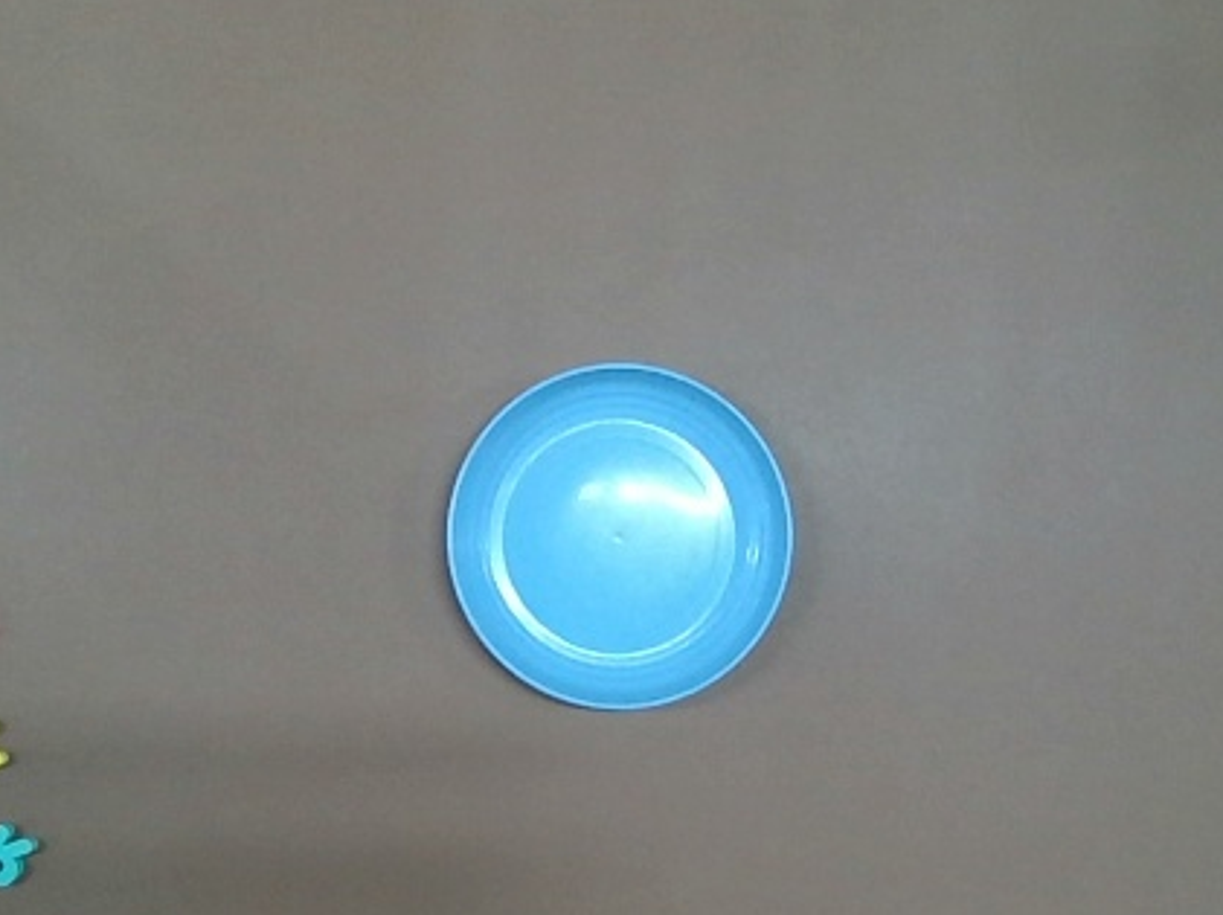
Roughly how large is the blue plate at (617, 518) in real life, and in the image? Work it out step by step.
Actual span: about 19.7 cm
Edge pixels: (620, 364), (620, 707)
Span in the image = 707 - 364 = 343 px
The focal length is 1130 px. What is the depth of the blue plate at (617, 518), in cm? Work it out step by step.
Depth = focal length * actual span / span in the image = 1130 * 19.7 / 343 = 64.9 cm
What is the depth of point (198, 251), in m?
0.66
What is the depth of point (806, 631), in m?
0.67
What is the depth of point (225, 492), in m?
0.66
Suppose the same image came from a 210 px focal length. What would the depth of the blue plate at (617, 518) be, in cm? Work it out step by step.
Depth = focal length * actual span / span in the image = 210 * 19.7 / 343 = 12.1 cm
